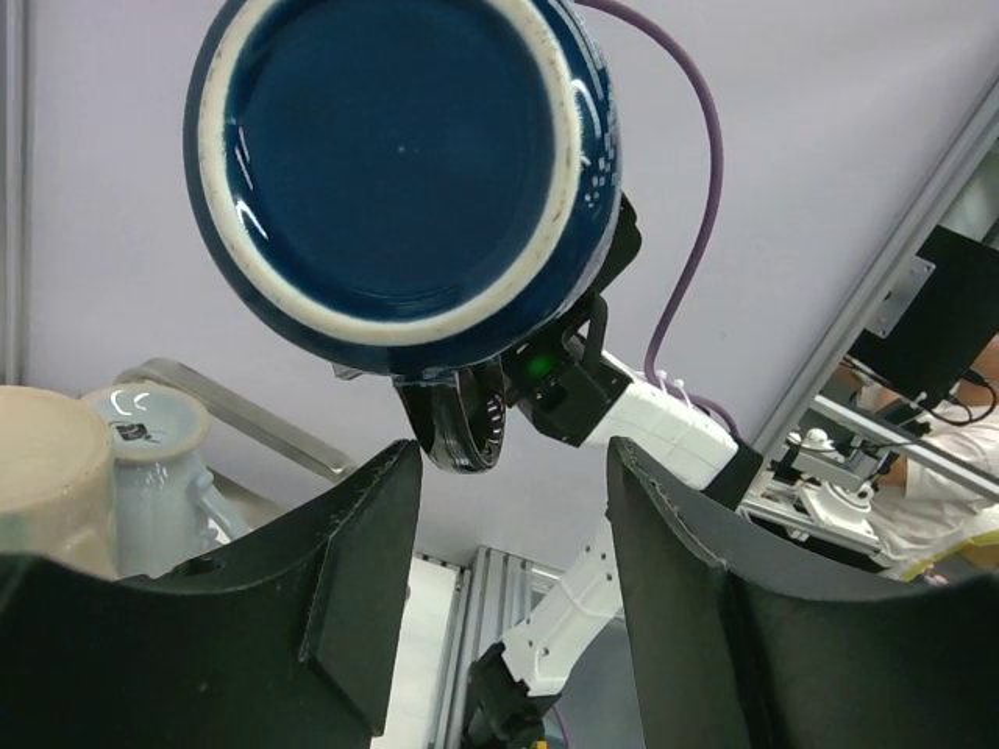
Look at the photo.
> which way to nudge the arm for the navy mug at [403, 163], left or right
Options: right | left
left
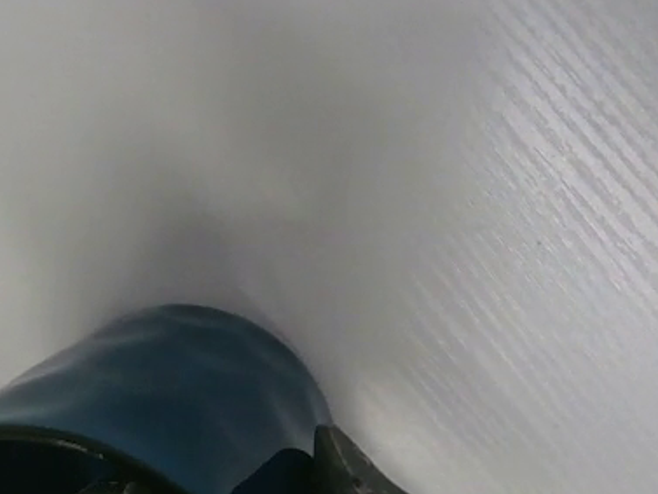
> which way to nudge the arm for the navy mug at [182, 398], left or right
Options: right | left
left
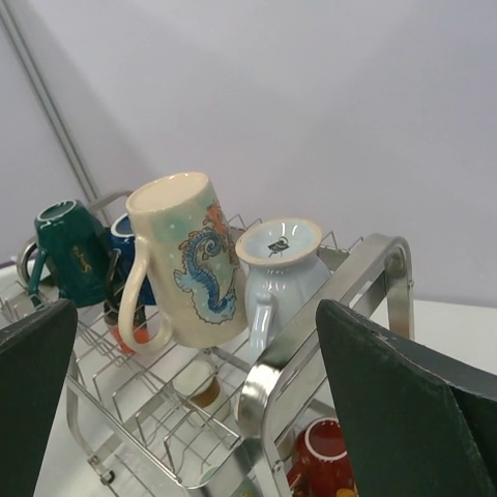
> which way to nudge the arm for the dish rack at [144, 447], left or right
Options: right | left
left
